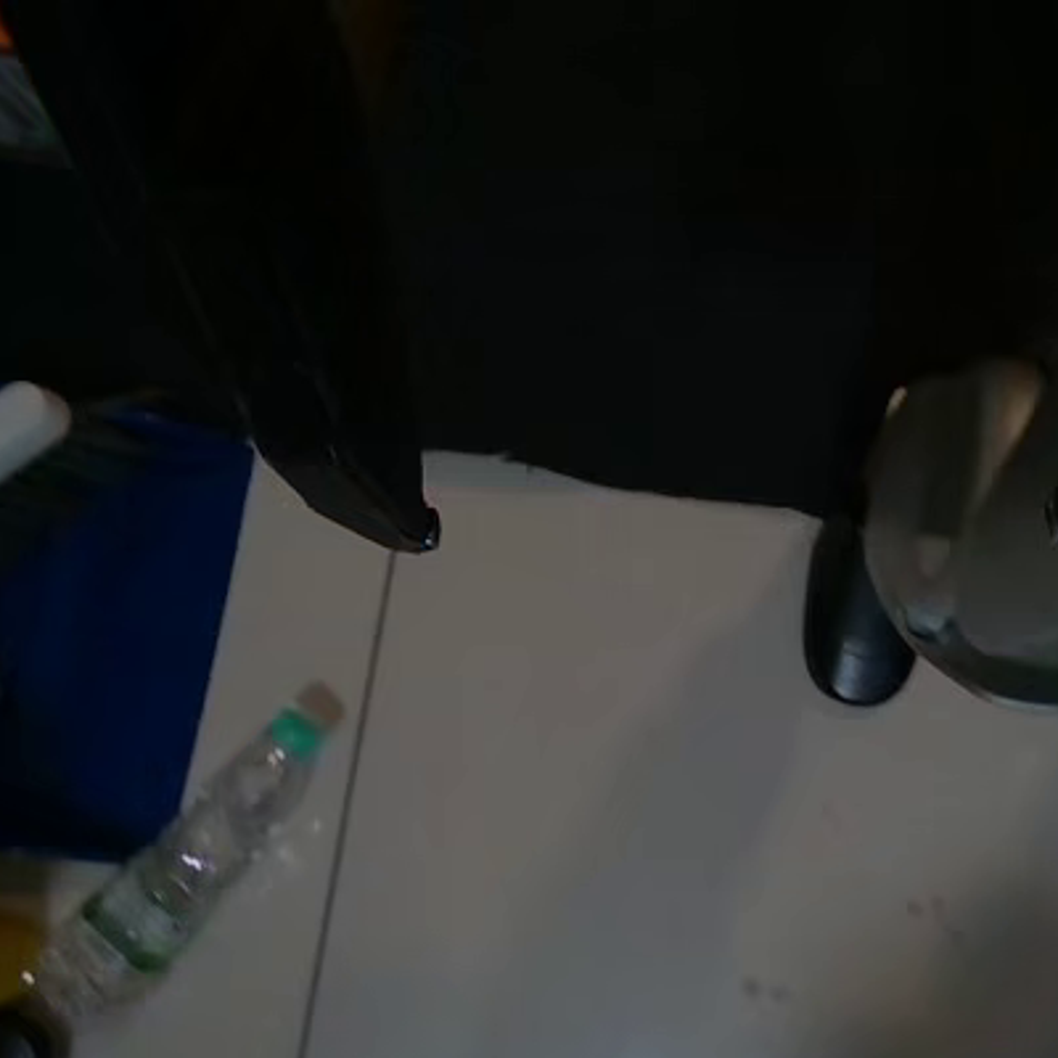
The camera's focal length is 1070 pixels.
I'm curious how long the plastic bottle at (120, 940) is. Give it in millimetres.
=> My estimate is 213 mm.
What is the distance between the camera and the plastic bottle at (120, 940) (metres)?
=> 0.594 m from the camera.
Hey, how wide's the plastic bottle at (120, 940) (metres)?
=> 0.048 m or so.
